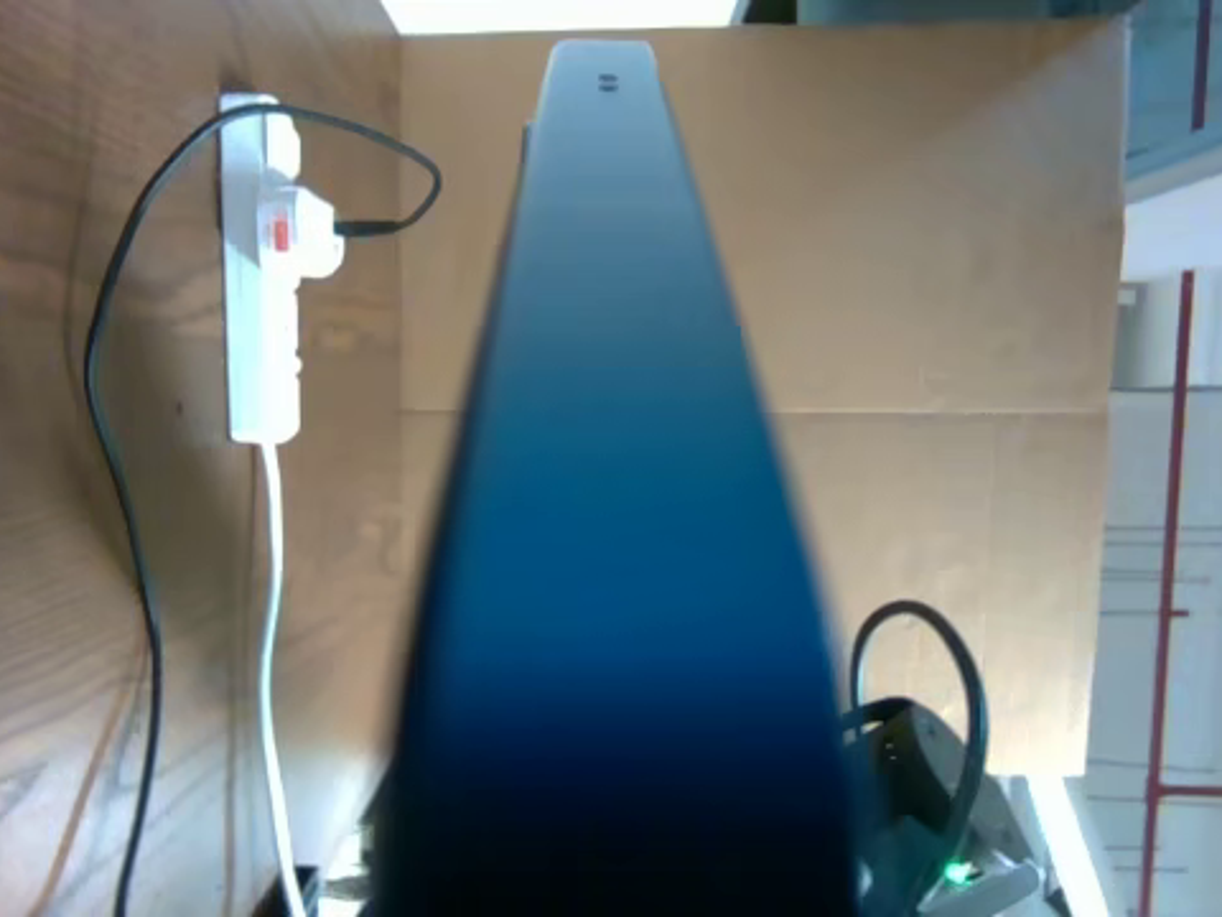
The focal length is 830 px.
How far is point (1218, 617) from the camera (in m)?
3.057
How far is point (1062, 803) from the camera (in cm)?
285.2
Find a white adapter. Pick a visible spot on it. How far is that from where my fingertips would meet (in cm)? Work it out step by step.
Where the fingertips would meet: pixel (574, 751), depth ≈ 9.5 cm
White adapter: pixel (281, 243), depth ≈ 47.5 cm
Ahead = object depth - fingertip depth = 47.5 - 9.5 = 38.0 cm
Right of the fingertips ≈ -17.3 cm
Down from the fingertips ≈ -15.8 cm
Straight-line distance = √(ahead² + right² + down²) = √(38.0² + (-17.3)² + (-15.8)²) = 44.6 cm
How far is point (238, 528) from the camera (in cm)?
52.4
